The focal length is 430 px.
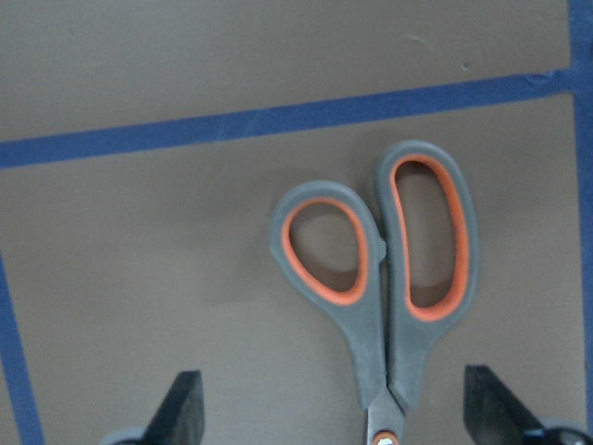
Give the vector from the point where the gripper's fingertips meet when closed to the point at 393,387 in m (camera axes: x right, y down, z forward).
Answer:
(0.026, 0.008, 0.012)

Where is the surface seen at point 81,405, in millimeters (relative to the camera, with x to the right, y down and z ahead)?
(-90, 76, 179)

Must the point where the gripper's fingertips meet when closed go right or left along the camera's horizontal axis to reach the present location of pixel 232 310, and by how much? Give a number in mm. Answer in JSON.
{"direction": "left", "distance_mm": 39}

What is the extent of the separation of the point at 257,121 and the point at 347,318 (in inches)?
3.29

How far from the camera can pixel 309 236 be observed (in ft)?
0.56

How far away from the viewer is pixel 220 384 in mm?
179

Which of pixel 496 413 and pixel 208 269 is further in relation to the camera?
pixel 208 269

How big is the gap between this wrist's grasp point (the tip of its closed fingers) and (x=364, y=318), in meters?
0.03

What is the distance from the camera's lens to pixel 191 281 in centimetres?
17.3

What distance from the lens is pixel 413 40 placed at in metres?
0.16

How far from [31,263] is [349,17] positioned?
0.513 feet

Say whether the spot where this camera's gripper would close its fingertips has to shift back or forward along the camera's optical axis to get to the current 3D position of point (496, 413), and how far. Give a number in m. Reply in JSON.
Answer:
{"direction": "back", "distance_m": 0.038}

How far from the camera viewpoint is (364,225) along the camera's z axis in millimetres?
166

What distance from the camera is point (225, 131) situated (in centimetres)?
16.5

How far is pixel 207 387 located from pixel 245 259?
2.25 inches

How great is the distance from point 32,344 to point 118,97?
0.346ft

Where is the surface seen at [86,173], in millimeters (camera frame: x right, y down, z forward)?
(-81, -19, 166)

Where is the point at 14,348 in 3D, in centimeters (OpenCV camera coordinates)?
(-11.6, 5.1, 17.5)

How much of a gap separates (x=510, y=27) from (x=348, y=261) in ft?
0.36

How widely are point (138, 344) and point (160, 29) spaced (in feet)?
0.41

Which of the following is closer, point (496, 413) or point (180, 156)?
point (496, 413)

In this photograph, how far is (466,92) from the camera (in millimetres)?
165

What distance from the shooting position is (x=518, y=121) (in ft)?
0.55

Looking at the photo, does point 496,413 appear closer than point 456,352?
Yes

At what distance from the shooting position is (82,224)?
0.553ft
